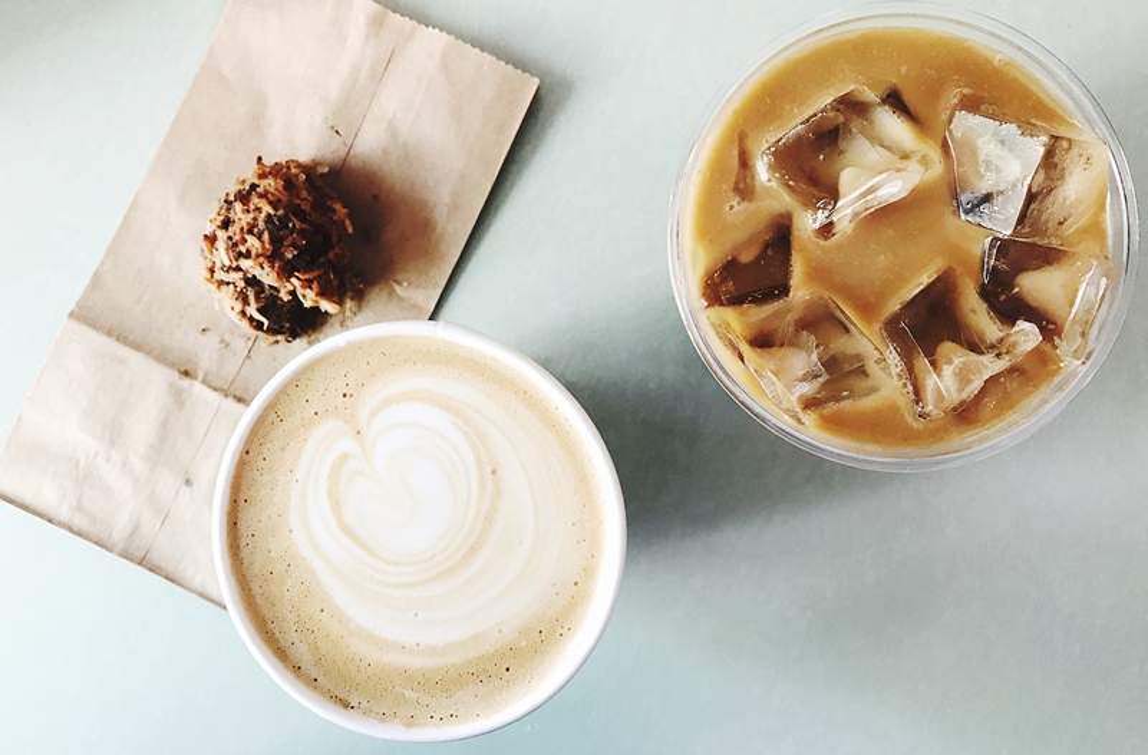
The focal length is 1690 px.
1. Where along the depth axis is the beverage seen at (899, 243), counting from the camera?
0.346 metres
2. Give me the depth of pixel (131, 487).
0.407 metres
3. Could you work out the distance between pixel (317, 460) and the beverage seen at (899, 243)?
0.134 metres
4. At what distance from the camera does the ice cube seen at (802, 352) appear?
0.349 metres
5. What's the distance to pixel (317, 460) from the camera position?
0.371 metres
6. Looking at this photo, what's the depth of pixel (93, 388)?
0.407 metres
